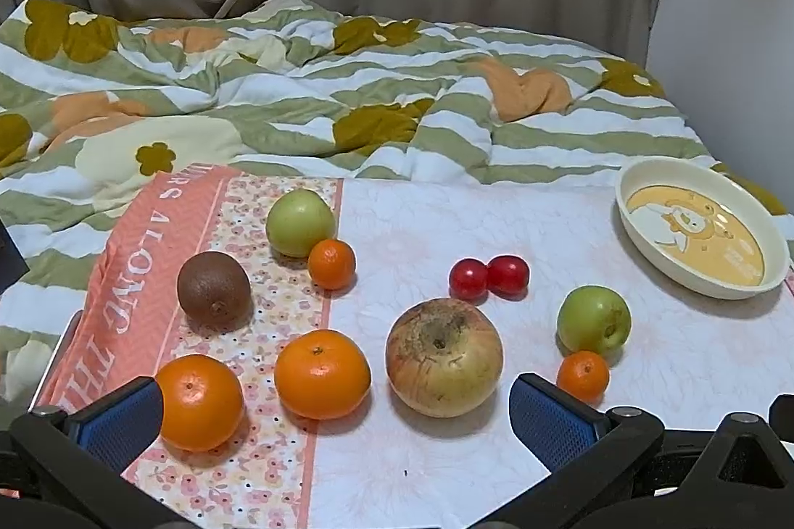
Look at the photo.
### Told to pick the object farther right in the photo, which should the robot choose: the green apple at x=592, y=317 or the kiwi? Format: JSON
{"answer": "the green apple"}

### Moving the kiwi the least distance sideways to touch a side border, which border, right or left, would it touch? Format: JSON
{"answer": "left"}

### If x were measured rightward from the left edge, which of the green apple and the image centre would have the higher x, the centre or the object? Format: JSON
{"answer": "the object"}

